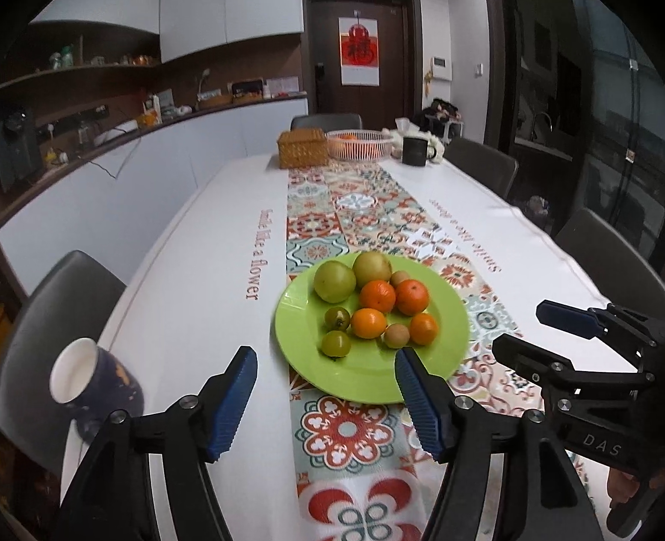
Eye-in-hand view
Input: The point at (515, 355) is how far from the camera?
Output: Approximately 11.3 cm.
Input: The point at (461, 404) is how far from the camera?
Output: Approximately 7.2 cm.
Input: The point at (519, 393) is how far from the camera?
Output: Approximately 20.3 cm.
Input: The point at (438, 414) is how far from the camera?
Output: Approximately 7.2 cm.
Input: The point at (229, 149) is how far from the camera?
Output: Approximately 161.7 cm.
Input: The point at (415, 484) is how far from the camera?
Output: Approximately 15.2 cm.
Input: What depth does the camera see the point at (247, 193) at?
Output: Approximately 63.1 cm.
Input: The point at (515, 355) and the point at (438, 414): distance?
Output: Approximately 7.8 cm.
